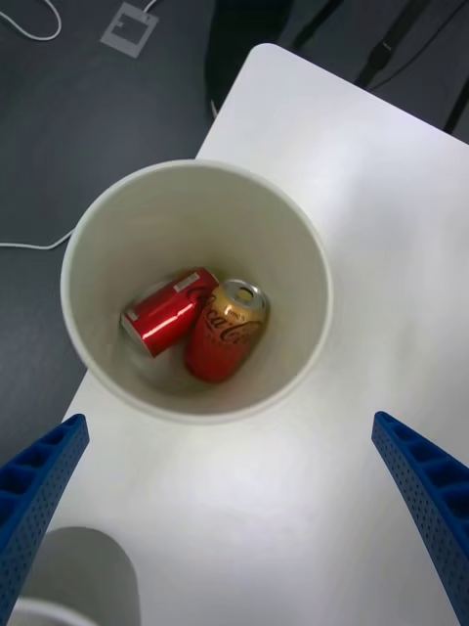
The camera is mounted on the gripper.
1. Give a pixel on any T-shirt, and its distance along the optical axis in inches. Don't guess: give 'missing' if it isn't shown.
missing
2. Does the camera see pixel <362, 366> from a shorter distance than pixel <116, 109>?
yes
